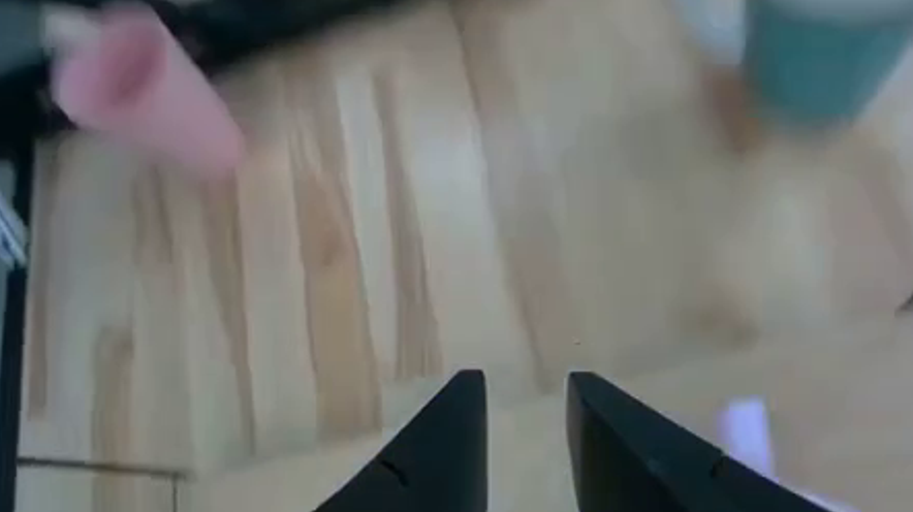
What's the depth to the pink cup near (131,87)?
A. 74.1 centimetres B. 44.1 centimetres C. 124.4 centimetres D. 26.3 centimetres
B
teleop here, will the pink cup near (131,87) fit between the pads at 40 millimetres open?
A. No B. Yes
A
